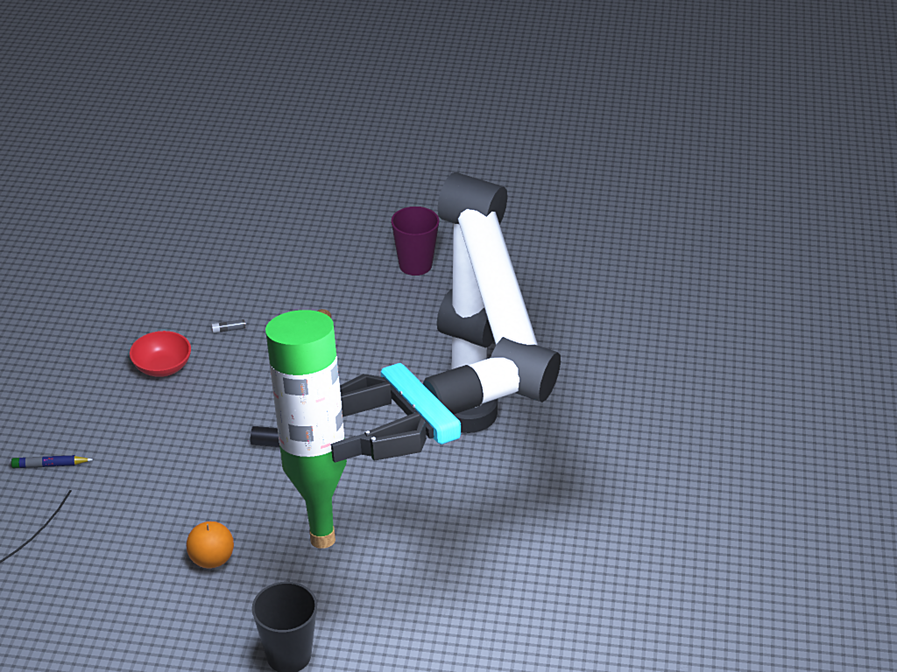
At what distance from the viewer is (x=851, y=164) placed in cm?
289.6

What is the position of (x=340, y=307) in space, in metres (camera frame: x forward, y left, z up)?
(2.593, 0.168, 0.044)

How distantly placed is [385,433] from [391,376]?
11.3 centimetres

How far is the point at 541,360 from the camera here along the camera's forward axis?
2.014 metres

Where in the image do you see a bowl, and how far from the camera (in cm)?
[160, 353], 250.2 cm

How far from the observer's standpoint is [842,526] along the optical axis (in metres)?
2.250

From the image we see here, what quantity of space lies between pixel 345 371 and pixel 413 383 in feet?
1.594

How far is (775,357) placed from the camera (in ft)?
8.235

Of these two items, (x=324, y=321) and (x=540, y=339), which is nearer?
(x=324, y=321)

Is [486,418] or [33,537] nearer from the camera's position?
[33,537]

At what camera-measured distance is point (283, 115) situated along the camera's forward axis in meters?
3.000

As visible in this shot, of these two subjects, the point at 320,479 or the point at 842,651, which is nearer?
the point at 320,479

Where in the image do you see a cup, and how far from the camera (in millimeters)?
(286, 625), 2082 millimeters

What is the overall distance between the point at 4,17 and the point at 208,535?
1518 mm

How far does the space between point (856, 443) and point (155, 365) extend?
1028 mm

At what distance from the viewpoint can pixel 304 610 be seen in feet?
6.753

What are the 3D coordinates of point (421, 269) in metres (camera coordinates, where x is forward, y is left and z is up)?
(2.645, 0.042, 0.106)

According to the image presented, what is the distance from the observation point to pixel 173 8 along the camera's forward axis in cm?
328.8

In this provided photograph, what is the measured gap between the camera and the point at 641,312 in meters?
2.587
